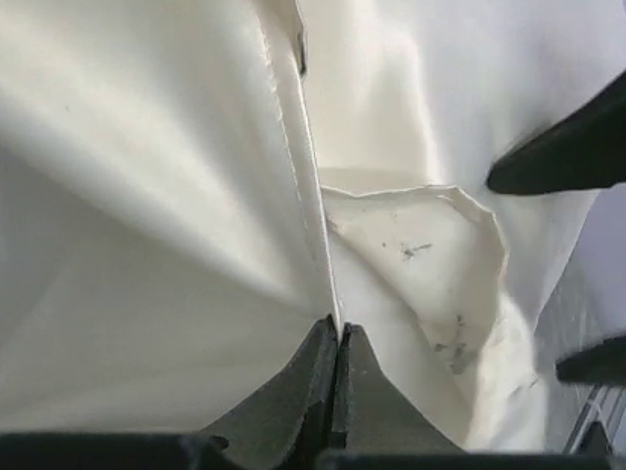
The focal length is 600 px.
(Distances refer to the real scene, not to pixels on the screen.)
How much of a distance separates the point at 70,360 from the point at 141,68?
11.6cm

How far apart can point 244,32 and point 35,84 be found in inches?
2.13

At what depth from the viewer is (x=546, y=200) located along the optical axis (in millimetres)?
237

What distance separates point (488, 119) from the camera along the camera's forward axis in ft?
0.734

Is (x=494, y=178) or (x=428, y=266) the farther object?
(x=494, y=178)

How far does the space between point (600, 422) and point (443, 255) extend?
0.647 metres

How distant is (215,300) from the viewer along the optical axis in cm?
19.4

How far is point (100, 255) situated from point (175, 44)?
0.308ft

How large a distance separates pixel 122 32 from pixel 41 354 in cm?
12.9

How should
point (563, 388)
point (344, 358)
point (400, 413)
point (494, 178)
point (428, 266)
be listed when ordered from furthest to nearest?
point (563, 388) > point (494, 178) > point (428, 266) > point (344, 358) > point (400, 413)

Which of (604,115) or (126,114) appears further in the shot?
(604,115)

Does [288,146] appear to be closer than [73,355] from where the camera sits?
Yes

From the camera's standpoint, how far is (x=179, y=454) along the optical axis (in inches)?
1.39

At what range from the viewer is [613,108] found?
0.643 ft

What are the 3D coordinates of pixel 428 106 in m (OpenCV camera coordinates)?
(0.040, -0.044, 0.204)

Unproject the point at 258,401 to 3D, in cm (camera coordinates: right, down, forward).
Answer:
(-0.8, 2.6, 9.3)

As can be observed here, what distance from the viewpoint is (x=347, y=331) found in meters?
0.134

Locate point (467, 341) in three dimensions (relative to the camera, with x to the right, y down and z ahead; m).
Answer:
(0.050, 0.034, 0.187)

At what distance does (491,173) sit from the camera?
21.4 cm

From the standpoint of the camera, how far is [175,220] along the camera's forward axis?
0.539ft

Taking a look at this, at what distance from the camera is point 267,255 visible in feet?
0.543

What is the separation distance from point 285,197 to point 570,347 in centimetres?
65.0

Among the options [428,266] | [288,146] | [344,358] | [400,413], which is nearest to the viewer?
[400,413]
